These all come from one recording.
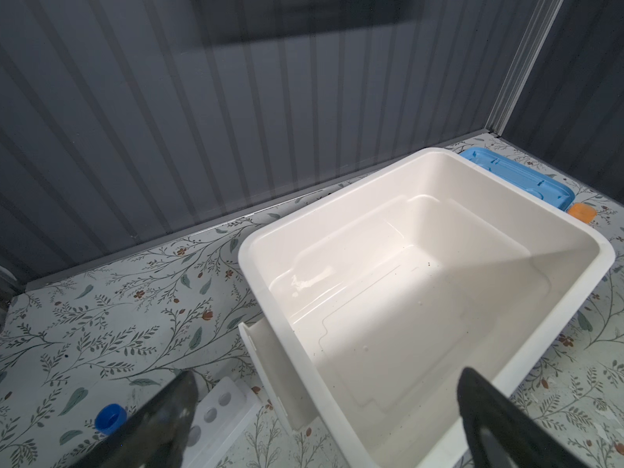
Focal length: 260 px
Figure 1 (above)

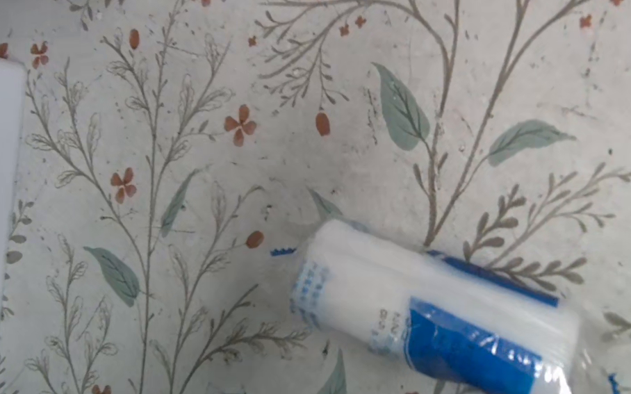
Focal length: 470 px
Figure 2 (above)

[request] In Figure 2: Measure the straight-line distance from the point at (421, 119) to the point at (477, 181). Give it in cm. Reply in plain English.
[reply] The point at (477, 181) lies at a distance from the point at (421, 119) of about 2.8 cm.
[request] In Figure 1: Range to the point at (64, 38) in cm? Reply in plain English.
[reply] The picture puts the point at (64, 38) at a depth of 33.5 cm.
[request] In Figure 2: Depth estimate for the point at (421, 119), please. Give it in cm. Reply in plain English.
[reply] Looking through the camera, the point at (421, 119) is about 15.8 cm away.
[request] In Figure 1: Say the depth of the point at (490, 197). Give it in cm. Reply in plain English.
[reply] Looking through the camera, the point at (490, 197) is about 33.2 cm away.
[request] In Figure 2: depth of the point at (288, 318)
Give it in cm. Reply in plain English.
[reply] The point at (288, 318) has a depth from the camera of 18.1 cm.
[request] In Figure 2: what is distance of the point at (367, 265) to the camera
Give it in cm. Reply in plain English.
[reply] The distance between the lens and the point at (367, 265) is 13.6 cm.
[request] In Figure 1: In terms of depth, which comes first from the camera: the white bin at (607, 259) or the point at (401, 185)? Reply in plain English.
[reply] Between the white bin at (607, 259) and the point at (401, 185), the one that comes first in depth is the white bin at (607, 259).
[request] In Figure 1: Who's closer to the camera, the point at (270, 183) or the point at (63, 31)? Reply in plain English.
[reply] Comparing the point at (270, 183) with the point at (63, 31), the nearer to the camera is the point at (63, 31).
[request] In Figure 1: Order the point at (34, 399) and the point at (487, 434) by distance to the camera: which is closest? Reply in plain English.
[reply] Of the two, the point at (34, 399) and the point at (487, 434), the one nearest the camera is the point at (487, 434).
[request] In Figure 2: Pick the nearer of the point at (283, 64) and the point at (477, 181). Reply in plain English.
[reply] Of the point at (283, 64) and the point at (477, 181), the one in front from the camera's view is the point at (477, 181).
